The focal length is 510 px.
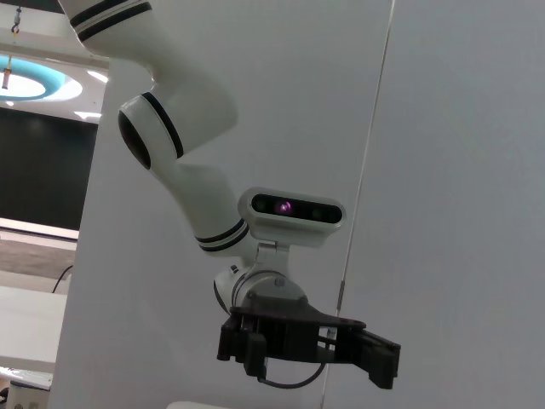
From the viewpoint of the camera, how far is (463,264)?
0.723 meters

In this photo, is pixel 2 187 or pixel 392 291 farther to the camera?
pixel 2 187

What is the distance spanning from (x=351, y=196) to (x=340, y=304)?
0.497 feet

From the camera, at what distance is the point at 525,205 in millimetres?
727

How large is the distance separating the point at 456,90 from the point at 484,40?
0.083m

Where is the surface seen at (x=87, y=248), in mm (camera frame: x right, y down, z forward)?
(-263, 58, 714)

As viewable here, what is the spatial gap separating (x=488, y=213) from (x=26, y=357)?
2.349ft

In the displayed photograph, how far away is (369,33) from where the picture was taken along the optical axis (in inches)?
28.85

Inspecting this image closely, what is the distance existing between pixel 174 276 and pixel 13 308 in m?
0.474

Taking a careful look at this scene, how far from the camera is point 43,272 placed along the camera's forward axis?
366.6 centimetres

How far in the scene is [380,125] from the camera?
0.728 metres

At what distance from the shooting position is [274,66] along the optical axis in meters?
0.726

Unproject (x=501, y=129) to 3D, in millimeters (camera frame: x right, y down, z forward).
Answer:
(314, -108, 731)

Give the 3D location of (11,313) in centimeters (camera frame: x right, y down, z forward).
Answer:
(-50.1, 20.1, 97.9)

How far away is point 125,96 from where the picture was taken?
0.714 m

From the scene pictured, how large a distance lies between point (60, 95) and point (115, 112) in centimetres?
294.6

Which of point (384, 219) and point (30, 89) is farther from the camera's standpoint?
point (30, 89)

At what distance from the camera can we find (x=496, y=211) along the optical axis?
72.6 centimetres

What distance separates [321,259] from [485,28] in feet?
1.316

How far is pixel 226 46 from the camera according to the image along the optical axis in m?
0.725
